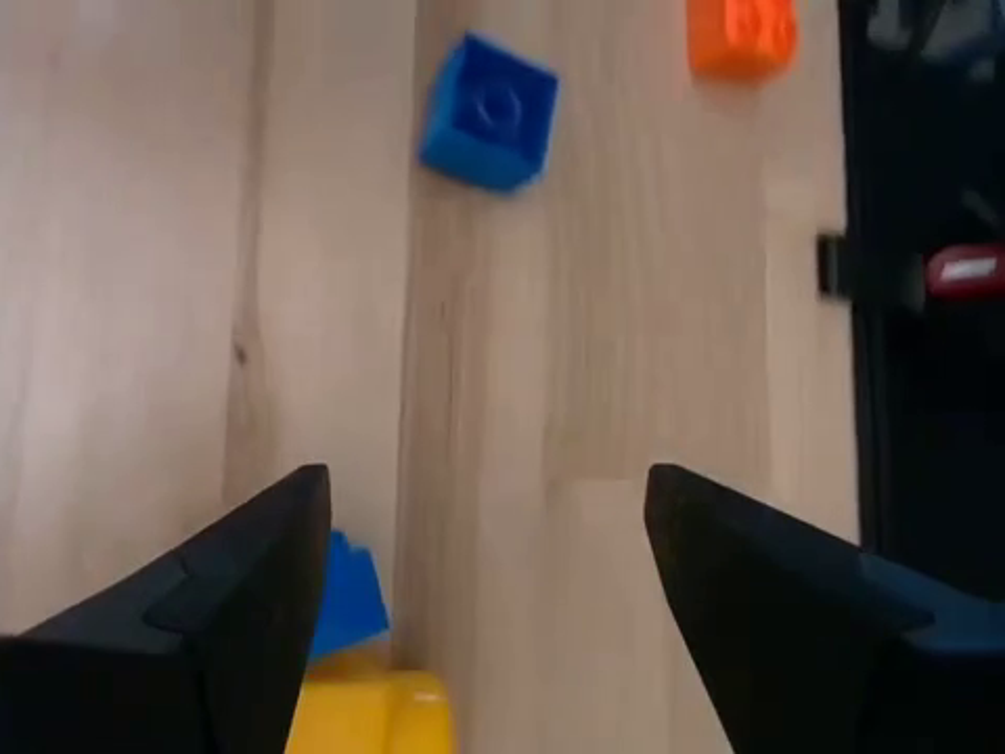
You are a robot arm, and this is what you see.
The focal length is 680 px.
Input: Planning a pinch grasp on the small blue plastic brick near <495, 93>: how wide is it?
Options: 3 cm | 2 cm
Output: 3 cm
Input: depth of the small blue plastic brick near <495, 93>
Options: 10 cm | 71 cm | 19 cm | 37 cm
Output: 19 cm
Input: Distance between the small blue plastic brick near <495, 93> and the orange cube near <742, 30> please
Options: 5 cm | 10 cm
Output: 10 cm
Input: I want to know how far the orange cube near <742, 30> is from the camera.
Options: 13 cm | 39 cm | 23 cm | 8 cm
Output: 23 cm
